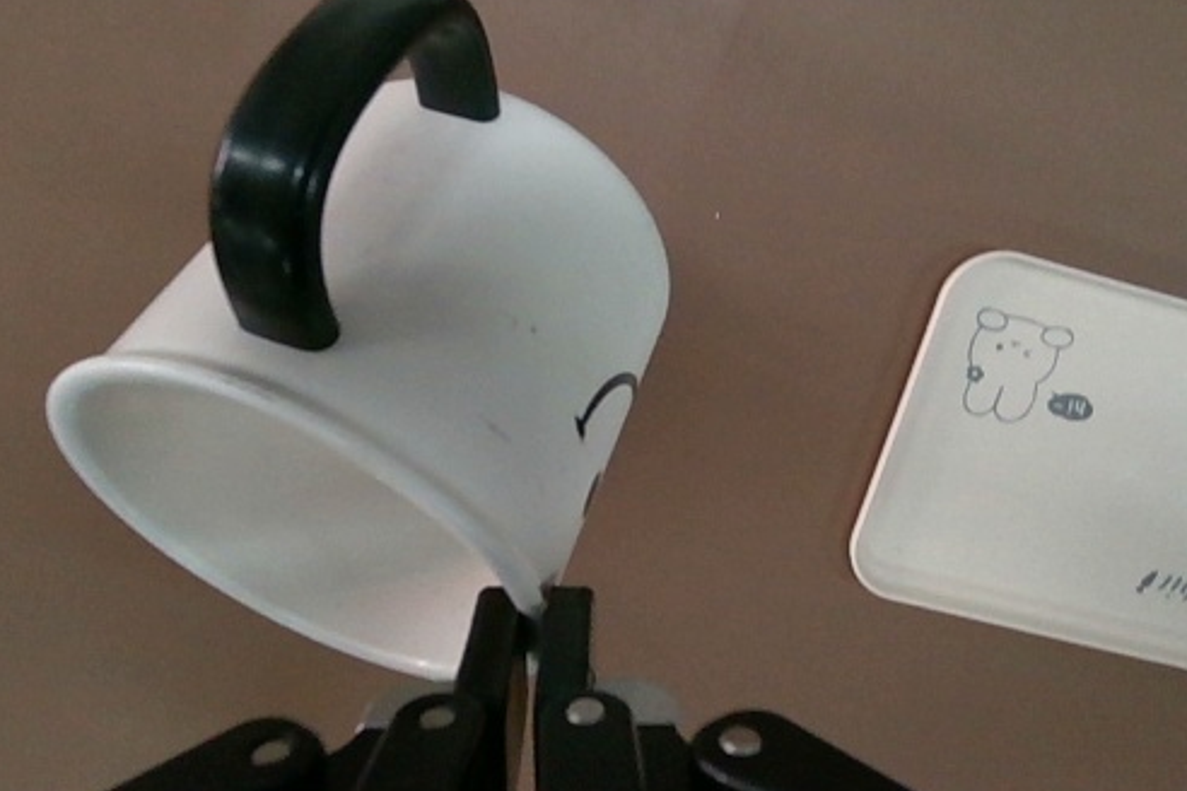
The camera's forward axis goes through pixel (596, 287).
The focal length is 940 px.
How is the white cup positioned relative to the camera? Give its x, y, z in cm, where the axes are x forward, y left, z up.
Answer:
(13.1, 2.9, -2.4)
